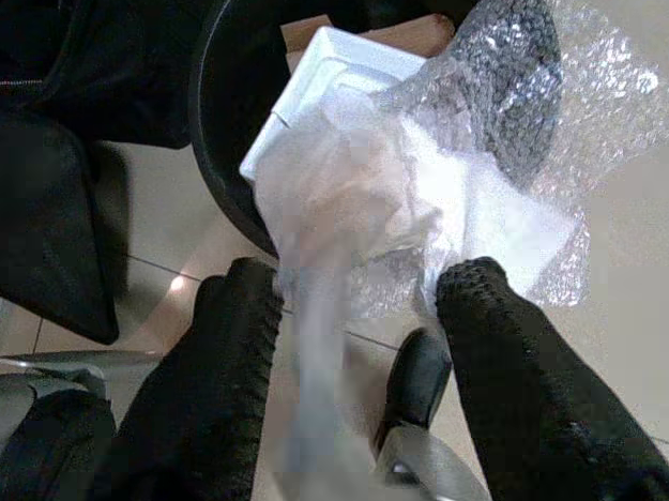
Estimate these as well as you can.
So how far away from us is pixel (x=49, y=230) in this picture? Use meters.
0.479 m
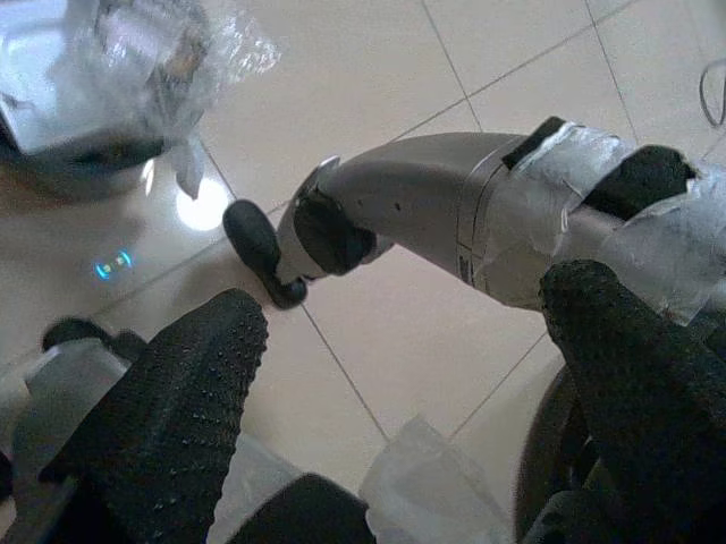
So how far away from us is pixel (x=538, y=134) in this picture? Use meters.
0.218 m
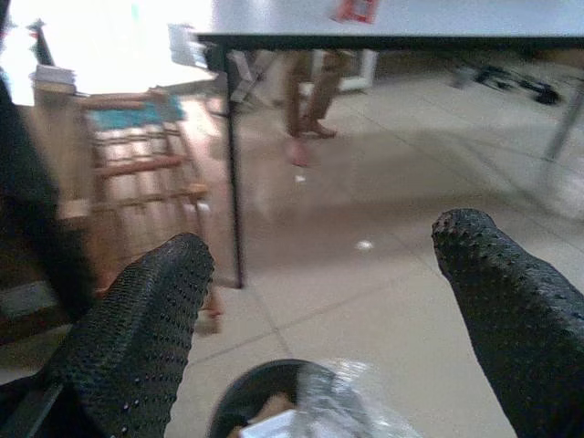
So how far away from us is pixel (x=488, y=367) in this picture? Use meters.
0.075 m
